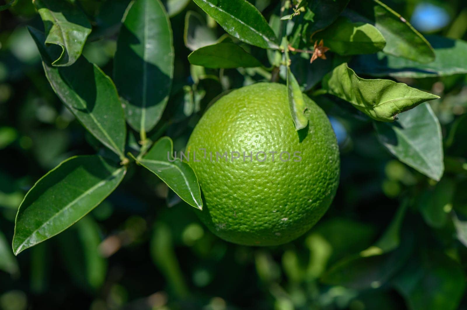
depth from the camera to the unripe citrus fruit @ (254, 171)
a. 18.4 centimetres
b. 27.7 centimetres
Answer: b.
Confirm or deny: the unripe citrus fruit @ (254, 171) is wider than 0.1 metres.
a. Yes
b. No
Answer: b.
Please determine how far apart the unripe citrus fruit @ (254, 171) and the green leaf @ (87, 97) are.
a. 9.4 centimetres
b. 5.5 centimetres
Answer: a.
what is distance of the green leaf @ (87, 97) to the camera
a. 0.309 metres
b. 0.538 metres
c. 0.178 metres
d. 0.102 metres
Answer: a.
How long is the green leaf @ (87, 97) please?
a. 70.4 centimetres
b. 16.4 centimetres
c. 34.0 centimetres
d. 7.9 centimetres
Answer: d.
